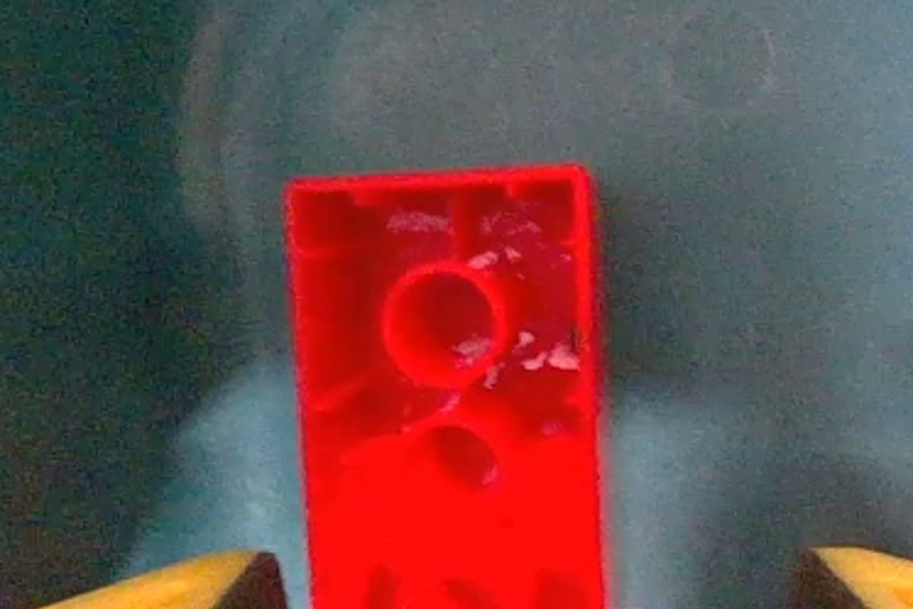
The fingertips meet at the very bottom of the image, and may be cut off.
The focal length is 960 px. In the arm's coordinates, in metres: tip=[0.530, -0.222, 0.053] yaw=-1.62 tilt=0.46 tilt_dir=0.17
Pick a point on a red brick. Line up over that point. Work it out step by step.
Red brick: pixel (451, 468)
Where the gripper would land: (546, 564)
Error right in the image: about -0.011 m
Error up in the image: about 0.009 m
Image right, in the arm's axes = (cos(yaw), sin(yaw)) = (cos(-1.62), sin(-1.62)) = (-0.049, -0.999)
Image up, in the arm's axes = (-sin(yaw), cos(yaw)) = (0.999, -0.049)
Move = error right * image right + error up * image up = -0.011 * (-0.049, -0.999) + 0.009 * (0.999, -0.049) = (0.010, 0.011) m
Goal = tip + move = (0.530, -0.222) + (0.010, 0.011) = (0.540, -0.211) m
Length of the move = sqrt(0.010^2 + 0.011^2) = 0.015 m
Lined up to begin with (within 0.02 m)? 0.015 < 0.02, so yes
